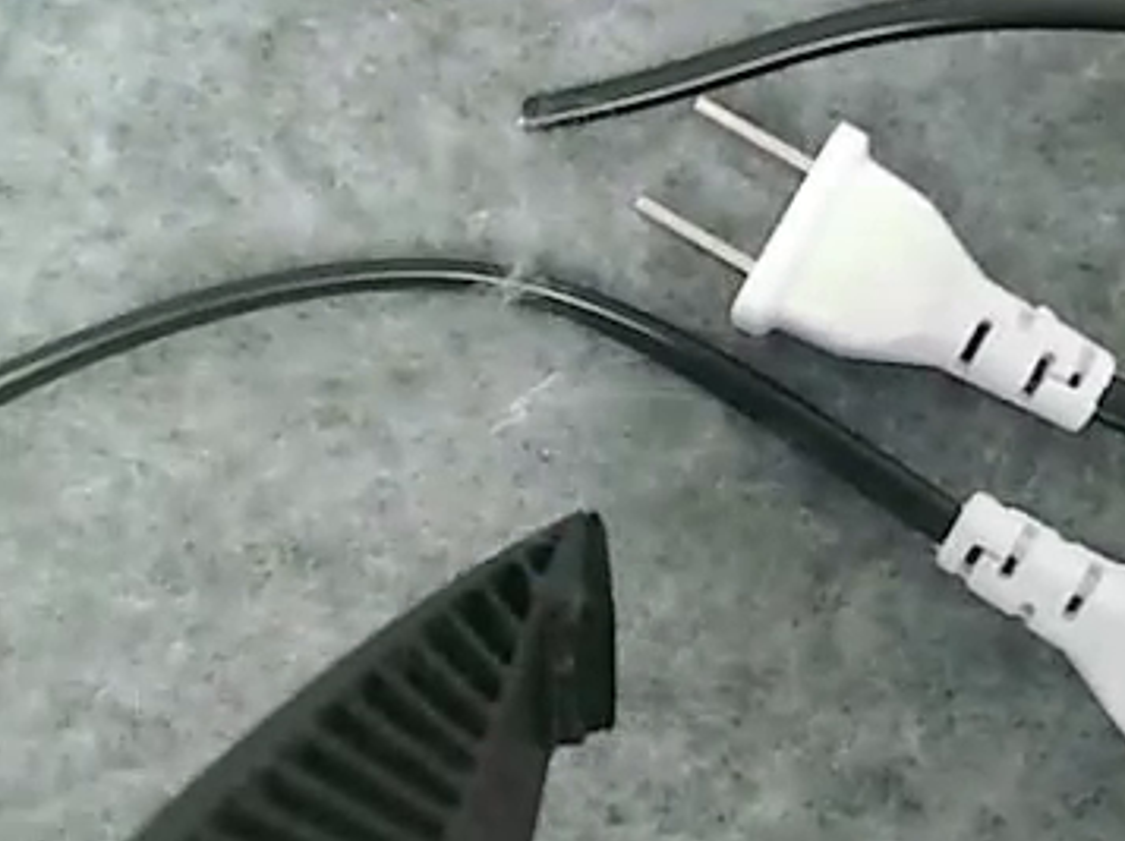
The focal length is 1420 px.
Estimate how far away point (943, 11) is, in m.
0.164
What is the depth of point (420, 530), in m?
0.155
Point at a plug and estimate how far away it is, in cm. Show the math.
Location: (865, 272)
Opposite edges: (819, 346), (938, 211)
Size in the image = √((938 - 819)² + (346 - 211)²) = 180 px
Real size ≈ 1.9 cm
Distance = focal length × real size / size in the image = 1420 × 1.9 / 180 = 15.0 cm
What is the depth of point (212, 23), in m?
0.164
